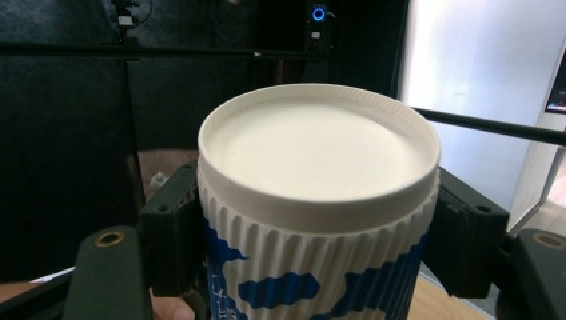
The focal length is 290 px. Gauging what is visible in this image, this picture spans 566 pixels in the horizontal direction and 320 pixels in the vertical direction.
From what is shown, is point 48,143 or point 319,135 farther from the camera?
point 48,143

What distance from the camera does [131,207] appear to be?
127.6cm

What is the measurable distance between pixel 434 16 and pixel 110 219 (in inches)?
72.88

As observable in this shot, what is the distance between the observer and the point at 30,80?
94.4 cm

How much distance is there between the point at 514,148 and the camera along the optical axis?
57.03 inches

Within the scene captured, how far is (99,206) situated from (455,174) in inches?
71.97

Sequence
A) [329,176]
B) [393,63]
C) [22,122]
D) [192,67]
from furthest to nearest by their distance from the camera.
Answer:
[393,63] → [192,67] → [22,122] → [329,176]

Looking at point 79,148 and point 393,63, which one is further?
point 393,63

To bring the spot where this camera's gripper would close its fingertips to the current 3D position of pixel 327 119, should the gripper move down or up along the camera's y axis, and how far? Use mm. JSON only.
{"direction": "up", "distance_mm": 18}

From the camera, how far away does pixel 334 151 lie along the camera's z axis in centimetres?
7.1

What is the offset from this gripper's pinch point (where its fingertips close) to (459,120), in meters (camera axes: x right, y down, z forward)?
(0.674, -0.156, 0.998)

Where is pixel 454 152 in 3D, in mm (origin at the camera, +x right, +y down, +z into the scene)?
(983, -39, 1648)

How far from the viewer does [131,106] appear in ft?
3.849

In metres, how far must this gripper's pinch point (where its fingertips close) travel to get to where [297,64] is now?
1.518

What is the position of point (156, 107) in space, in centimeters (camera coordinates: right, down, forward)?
(-53.2, -22.2, 122.7)

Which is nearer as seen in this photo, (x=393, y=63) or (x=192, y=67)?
(x=192, y=67)

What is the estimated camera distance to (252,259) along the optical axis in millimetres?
62

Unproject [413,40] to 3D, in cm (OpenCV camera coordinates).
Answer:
(69.9, -63.6, 154.2)

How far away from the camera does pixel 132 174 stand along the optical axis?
1.244 meters

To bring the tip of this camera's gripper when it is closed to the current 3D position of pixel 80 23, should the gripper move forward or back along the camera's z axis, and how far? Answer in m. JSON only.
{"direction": "forward", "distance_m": 0.877}

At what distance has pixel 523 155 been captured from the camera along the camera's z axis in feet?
4.689

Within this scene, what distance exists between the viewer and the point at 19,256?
108.5 centimetres

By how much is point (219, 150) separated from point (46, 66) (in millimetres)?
1220

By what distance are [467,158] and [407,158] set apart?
1.836 meters

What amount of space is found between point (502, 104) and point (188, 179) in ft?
5.812

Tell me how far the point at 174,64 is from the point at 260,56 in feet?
1.238

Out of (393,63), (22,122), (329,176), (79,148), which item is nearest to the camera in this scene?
(329,176)
